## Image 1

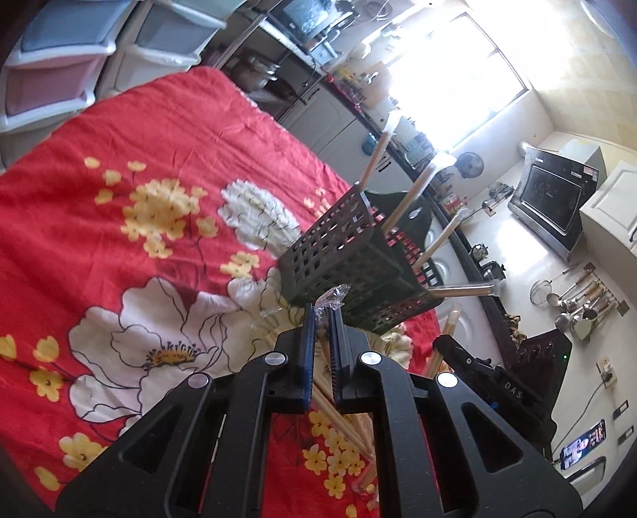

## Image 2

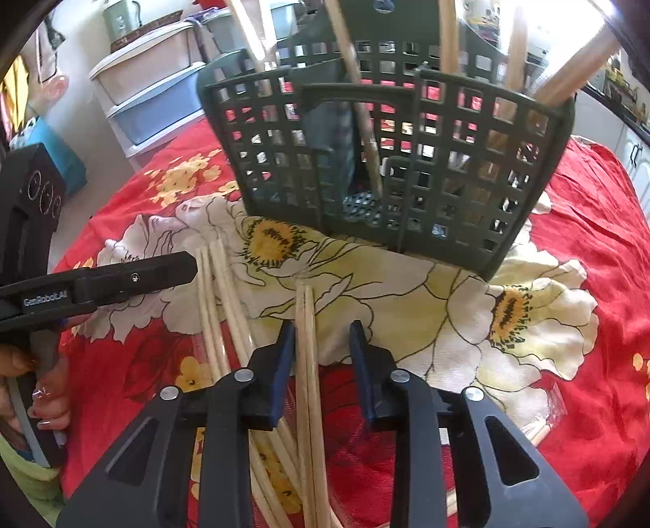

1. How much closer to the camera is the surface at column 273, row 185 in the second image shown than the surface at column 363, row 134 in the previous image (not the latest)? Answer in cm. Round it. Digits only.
160
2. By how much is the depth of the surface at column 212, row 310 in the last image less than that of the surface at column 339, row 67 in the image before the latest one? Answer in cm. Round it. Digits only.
169
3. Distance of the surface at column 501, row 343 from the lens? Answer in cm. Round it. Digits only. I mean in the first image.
56
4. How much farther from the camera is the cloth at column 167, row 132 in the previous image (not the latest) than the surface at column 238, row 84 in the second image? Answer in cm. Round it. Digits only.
13
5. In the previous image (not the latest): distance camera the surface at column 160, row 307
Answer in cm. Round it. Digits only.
14
